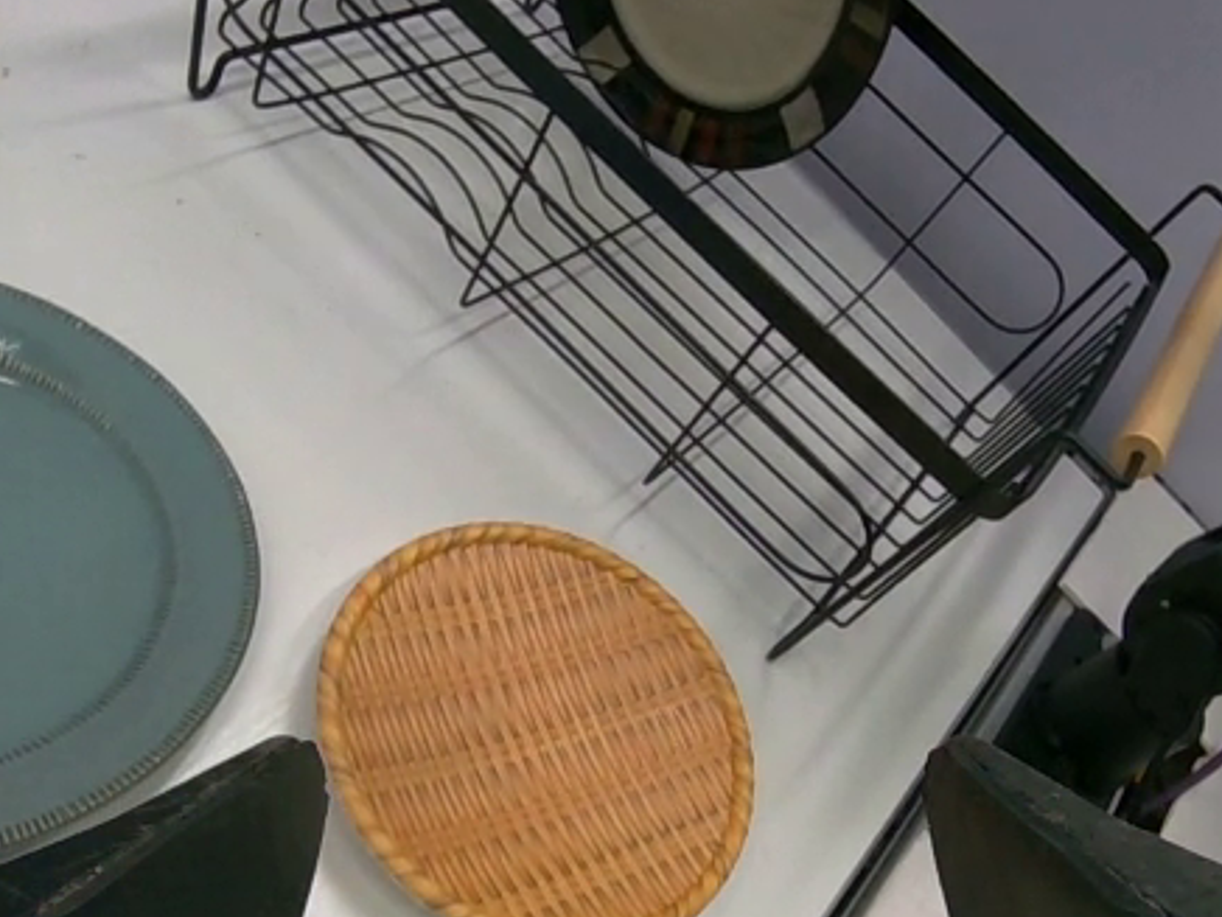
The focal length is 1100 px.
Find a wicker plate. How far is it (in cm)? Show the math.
Pixel: (539, 733)
Endpoints: (367, 571), (704, 908)
Apparent span = √((704 − 367)² + (908 − 571)²) = 477 px
Actual span ≈ 17.6 cm
Depth = focal length × actual span ÷ apparent span = 1100 × 17.6 ÷ 477 = 40.6 cm
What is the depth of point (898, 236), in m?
0.777
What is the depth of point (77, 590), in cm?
36.2
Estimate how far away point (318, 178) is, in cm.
52.6
